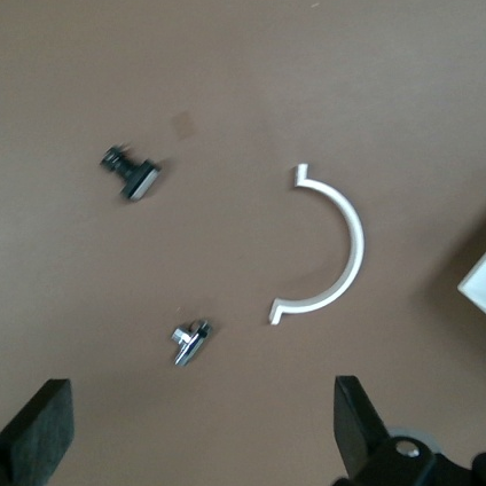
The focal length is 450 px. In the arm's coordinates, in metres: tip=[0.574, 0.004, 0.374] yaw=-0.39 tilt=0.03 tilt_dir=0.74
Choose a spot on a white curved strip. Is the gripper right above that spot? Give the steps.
White curved strip: at (282, 306)
Where the gripper would land: (222, 251)
Gap right in the picture ≈ 0.070 m
Gap up in the picture ≈ -0.065 m
Picture right, in the arm's axes = (cos(yaw), sin(yaw)) = (cos(-0.39), sin(-0.39)) = (0.925, -0.380)
Picture up, in the arm's axes = (-sin(yaw), cos(yaw)) = (0.380, 0.925)
Move = gap right × picture right + gap up × picture up = 0.070 × (0.925, -0.380) + (-0.065) × (0.380, 0.925) = (0.040, -0.087) m
New position = tip + move = (0.574, 0.004) + (0.040, -0.087) = (0.614, -0.083) m
Distance to move = √(0.040² + (-0.087)²) = 0.096 m
Lined up (within 0.02 m)? 0.096 ≥ 0.02, so no
